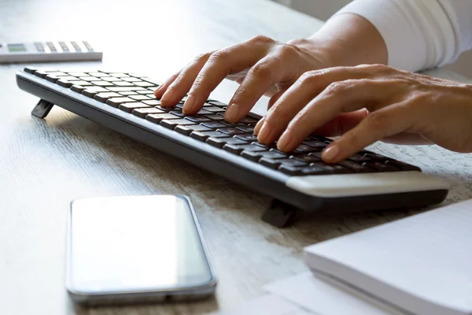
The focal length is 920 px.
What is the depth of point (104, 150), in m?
0.68
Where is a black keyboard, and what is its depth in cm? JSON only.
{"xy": [234, 146], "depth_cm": 61.0}
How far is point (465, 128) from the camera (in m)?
0.69
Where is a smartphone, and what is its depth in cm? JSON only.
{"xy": [136, 250], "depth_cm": 52.0}
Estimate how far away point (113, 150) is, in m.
0.68
